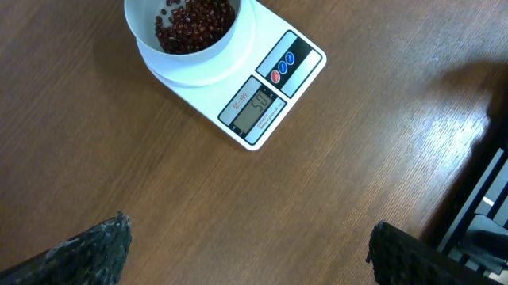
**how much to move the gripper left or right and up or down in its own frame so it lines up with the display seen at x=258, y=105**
right: 0.005 m, down: 0.024 m

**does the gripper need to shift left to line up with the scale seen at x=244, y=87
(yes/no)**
yes

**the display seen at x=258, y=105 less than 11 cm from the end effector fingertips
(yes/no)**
no

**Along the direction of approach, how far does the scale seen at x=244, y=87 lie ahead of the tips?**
0.239 m

